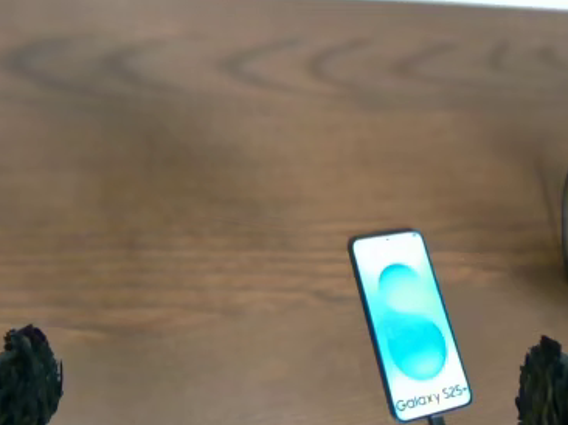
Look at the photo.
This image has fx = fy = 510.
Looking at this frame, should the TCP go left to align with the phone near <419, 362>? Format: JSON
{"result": false}
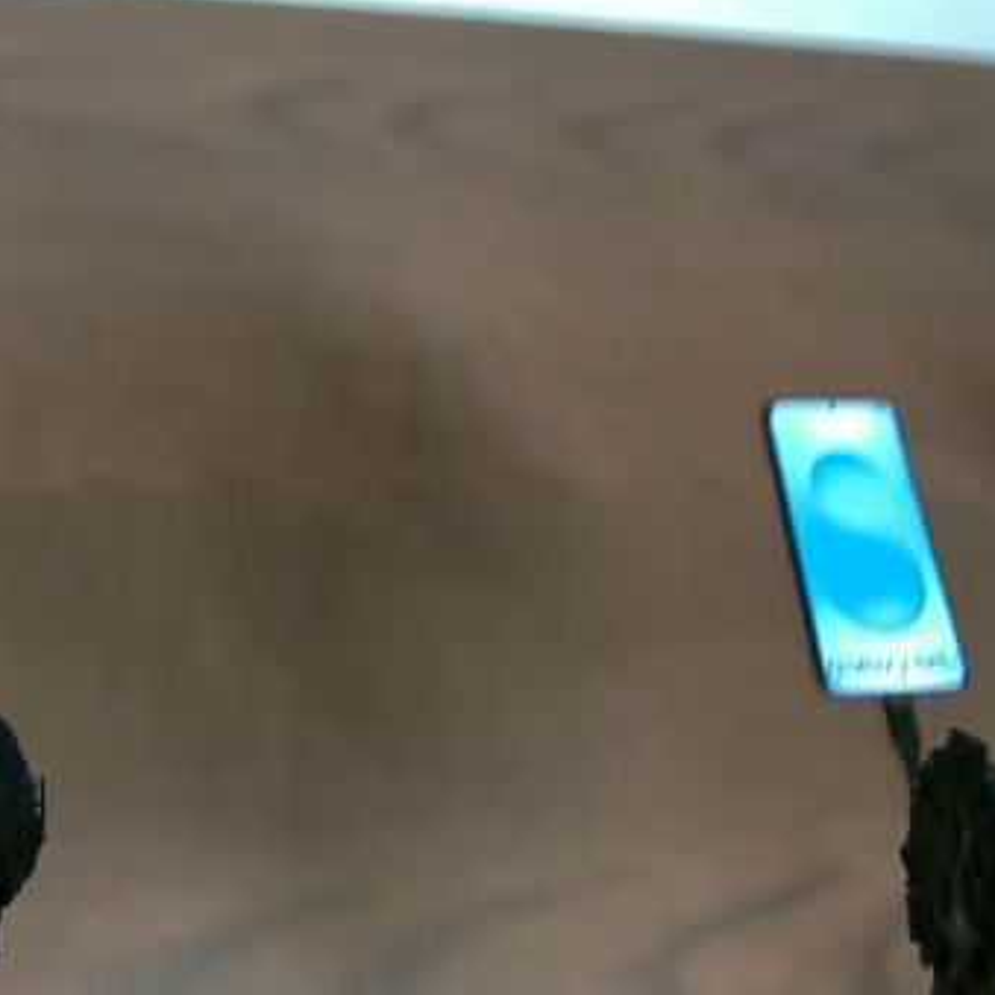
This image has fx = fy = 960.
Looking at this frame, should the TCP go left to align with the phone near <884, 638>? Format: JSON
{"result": false}
